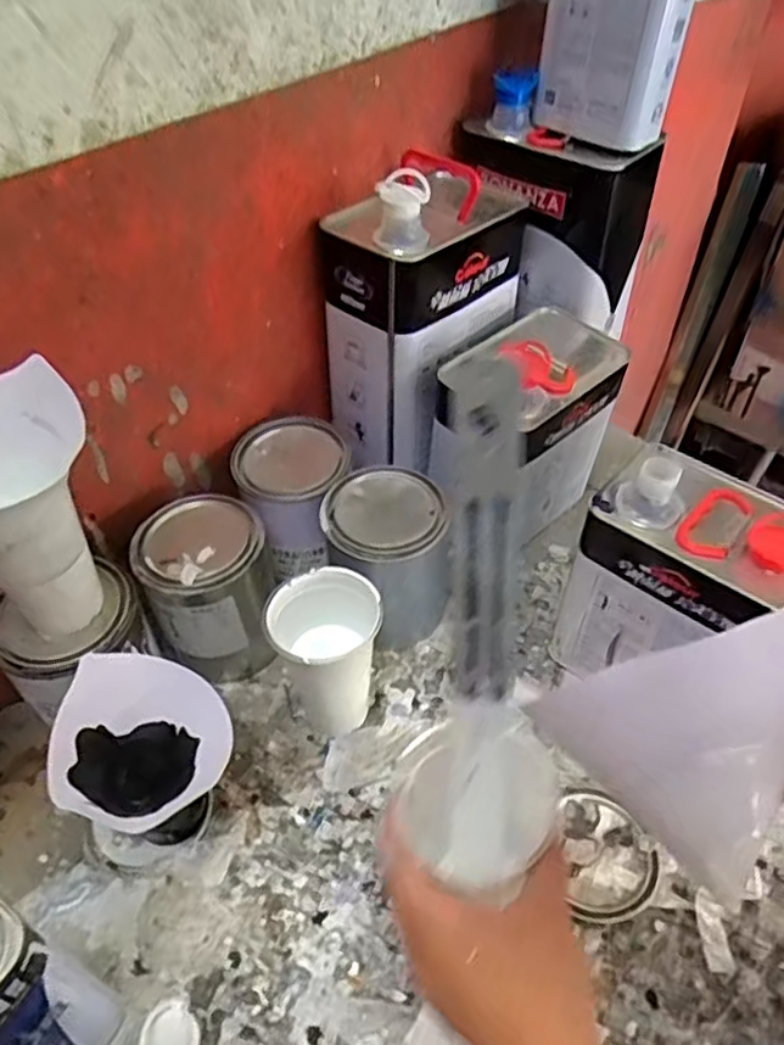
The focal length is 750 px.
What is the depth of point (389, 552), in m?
0.625
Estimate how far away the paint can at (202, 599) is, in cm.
64.6
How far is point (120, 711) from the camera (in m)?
0.487
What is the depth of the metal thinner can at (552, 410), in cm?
73.0
